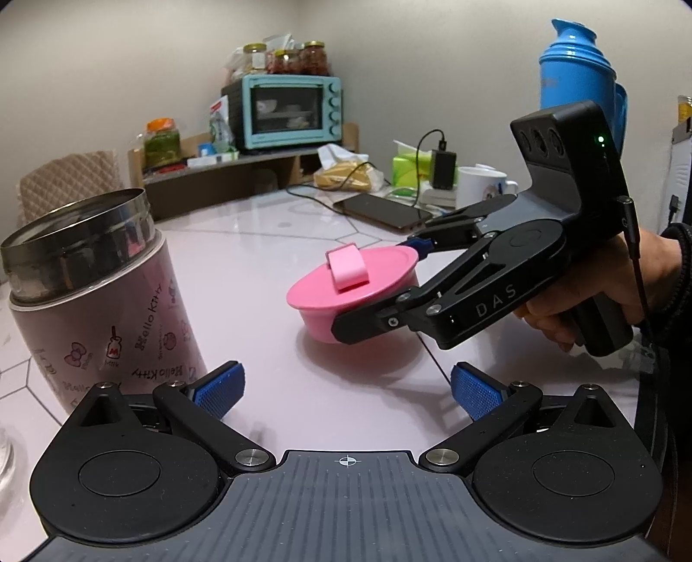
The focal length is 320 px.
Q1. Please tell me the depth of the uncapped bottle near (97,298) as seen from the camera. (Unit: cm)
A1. 8.4

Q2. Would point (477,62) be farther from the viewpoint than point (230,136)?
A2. No

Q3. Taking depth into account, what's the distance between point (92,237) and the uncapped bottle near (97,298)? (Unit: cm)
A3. 2.0

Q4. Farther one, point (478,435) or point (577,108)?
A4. point (577,108)

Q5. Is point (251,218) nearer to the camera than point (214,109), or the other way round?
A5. point (251,218)

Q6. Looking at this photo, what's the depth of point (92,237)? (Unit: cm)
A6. 8.2

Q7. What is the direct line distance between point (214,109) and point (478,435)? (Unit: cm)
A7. 126.0

